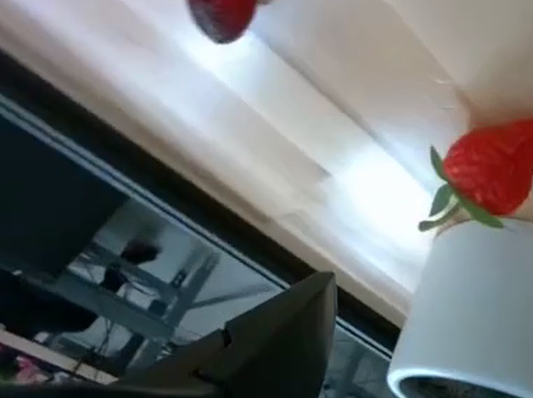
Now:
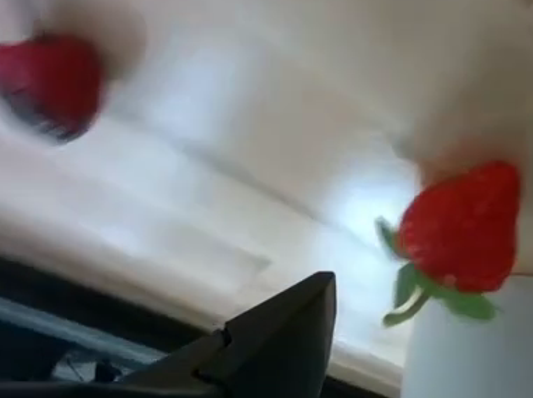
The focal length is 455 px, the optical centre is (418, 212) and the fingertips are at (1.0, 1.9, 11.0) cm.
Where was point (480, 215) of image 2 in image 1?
[510, 156]
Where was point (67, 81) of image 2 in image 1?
out of view
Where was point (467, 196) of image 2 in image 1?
[503, 140]
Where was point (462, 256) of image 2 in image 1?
[490, 183]
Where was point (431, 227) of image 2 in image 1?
[471, 157]
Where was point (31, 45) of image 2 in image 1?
out of view
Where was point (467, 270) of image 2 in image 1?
[493, 194]
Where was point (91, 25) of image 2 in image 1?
out of view
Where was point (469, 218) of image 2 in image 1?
[501, 156]
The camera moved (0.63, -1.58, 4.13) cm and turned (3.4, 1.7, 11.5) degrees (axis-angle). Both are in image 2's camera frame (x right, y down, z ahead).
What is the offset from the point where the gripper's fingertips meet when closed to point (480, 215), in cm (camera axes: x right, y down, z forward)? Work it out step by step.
In image 1: (510, 156)
Lens distortion: small
With the camera's turn undone = (510, 156) rotated by (-3.4, -1.7, -11.5) degrees = (485, 168)
Shift in y = 168 - 215 = -47 px
Pixels from centre = 168 - 212 = -44 px
Depth = (focal length * move down - pixels from centre * move ahead) / shift = (455 * (-1.58) - (-44) * 4.13) / (-47) = (-718.9 - (-181.72)) / (-47) = -537.18 / (-47) = 11.4 cm
Right of the camera = (x - centre x) * depth / focal length = (480 - 418) * 11.4 / 455 = 1.6 cm
Down from the camera = (y - centre y) * depth / focal length = (215 - 212) * 11.4 / 455 = 0.1 cm
From the fingertips = (right, down, depth) - fingertips = (1.6, 0.1, 11.4) - (1.0, 1.9, 11.0) = (0.6, -1.8, 0.4) cm
If I closed now, would that point be between the fingertips? maybe
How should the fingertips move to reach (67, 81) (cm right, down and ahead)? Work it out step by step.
In image 1: out of view, so can't triangulate
Depth ≈ 9.8 cm
Right of the camera = (x - centre x) * depth / focal length = (67 - 418) * 9.8 / 455 = -7.6 cm
Down from the camera = (y - centre y) * depth / focal length = (81 - 212) * 9.8 / 455 = -2.8 cm
From the fingertips = (right, down, depth) - fingertips = (-7.6, -2.8, 9.8) - (1.0, 1.9, 11.0) = (-8.6, -4.7, -1.2) cm
If I closed now, would that point be between the fingertips? no
